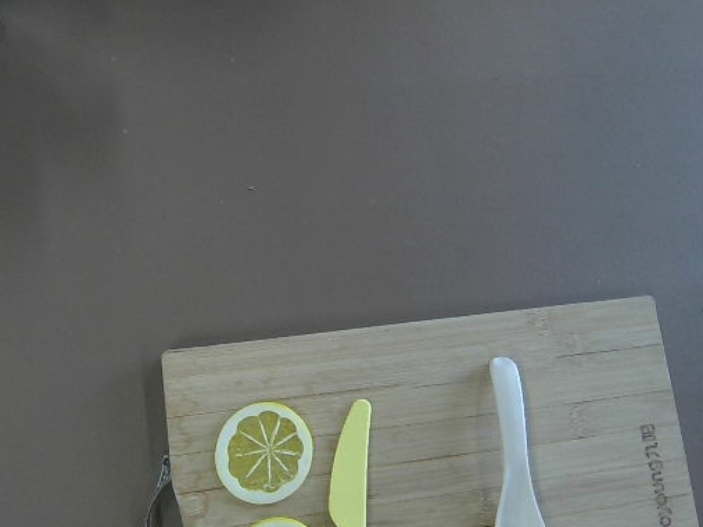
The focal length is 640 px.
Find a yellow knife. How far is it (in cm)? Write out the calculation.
Position in the image: (347, 519)
Edge pixels: (329, 507), (366, 507)
Apparent span = 366 - 329 = 37 px
Real span ≈ 2.2 cm
Depth = focal length * real span / apparent span = 640 * 2.2 / 37 = 38.1 cm
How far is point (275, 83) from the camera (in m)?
0.446
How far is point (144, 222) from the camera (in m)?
0.417
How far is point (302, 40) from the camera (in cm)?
45.4
